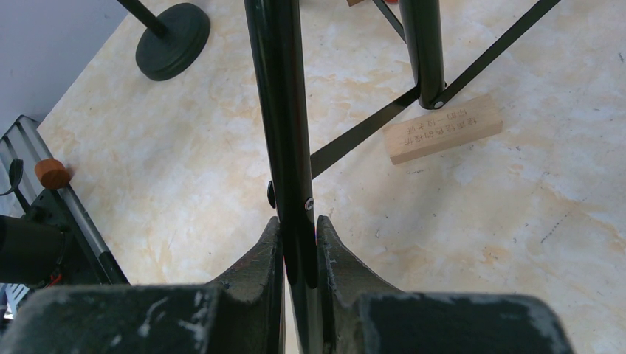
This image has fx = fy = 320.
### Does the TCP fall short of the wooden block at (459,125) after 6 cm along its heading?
yep

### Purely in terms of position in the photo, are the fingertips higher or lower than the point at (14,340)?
higher

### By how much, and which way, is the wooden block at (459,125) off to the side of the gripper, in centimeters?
right by 10.3 cm

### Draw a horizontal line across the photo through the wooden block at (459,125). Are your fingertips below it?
yep

